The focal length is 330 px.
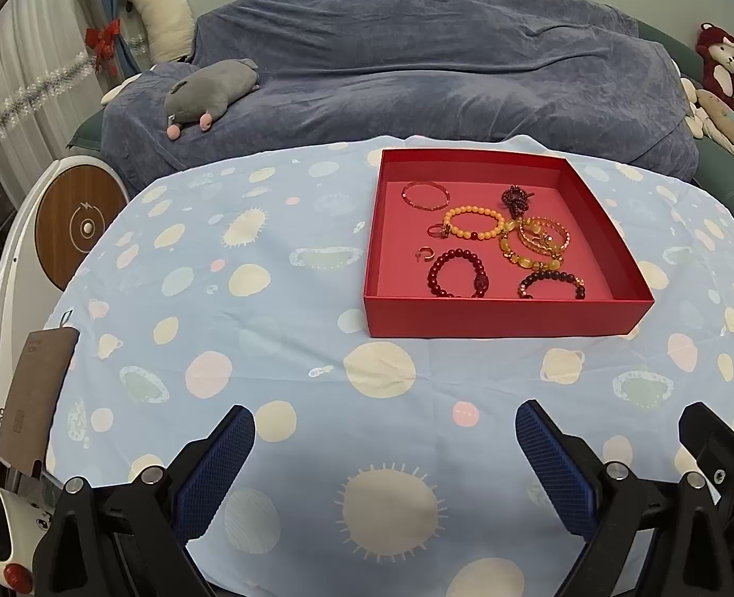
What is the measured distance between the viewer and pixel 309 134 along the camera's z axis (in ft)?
2.811

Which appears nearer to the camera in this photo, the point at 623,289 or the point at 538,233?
the point at 623,289

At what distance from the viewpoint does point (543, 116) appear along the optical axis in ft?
2.462

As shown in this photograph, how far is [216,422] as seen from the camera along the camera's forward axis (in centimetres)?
22.5

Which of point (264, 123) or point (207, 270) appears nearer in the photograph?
point (207, 270)

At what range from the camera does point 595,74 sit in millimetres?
794

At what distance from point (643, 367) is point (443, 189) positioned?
30.1cm

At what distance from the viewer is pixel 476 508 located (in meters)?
0.167

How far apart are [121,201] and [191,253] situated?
0.965 meters

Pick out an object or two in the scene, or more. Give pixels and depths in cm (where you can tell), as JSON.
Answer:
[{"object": "dark red bead bracelet", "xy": [456, 273]}, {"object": "planet-print cloth", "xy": [276, 337], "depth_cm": 27.0}, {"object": "thin bangle", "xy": [425, 195]}, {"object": "orange bead bracelet", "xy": [474, 222]}]

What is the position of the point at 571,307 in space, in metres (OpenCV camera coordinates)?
(0.150, 0.006, 0.206)

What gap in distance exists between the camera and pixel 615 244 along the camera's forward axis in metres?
0.248

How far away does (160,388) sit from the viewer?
0.247 metres

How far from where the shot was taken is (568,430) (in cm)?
18.8

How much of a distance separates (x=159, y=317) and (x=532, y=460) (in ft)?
1.166

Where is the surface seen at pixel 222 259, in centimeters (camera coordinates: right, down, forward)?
(-16.6, -4.6, 34.7)

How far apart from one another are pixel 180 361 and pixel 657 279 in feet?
1.673

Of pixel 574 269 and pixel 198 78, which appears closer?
pixel 574 269
